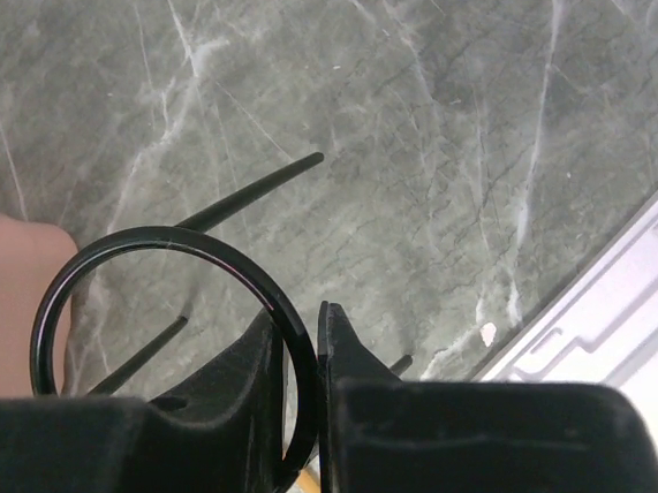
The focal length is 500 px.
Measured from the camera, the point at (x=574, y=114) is 0.22 metres away.
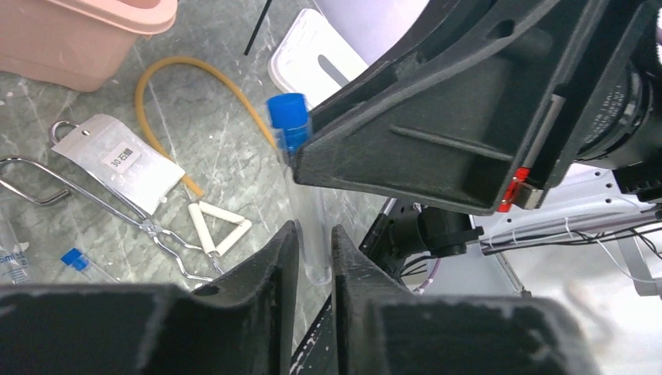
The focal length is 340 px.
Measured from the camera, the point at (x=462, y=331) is 0.03 metres away.
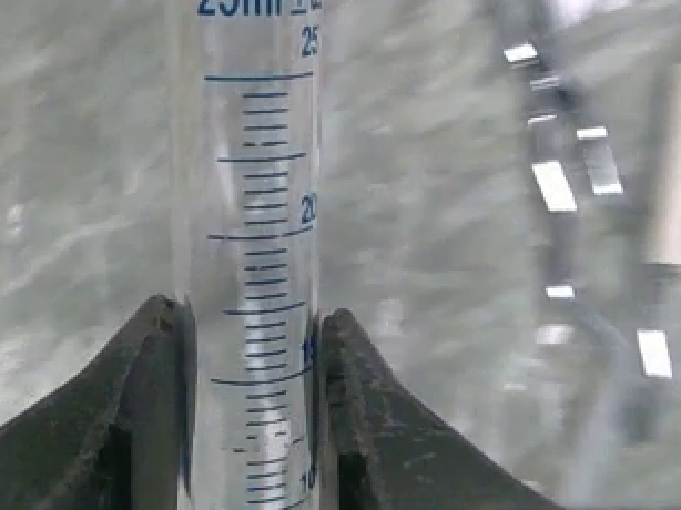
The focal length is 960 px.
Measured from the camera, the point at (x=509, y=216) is 0.26 metres away.
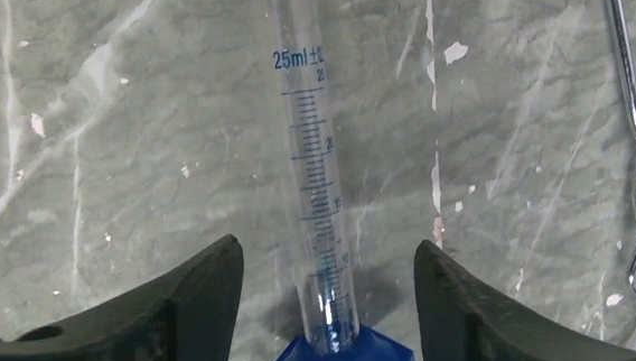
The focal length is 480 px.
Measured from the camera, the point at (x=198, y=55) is 0.16 metres away.
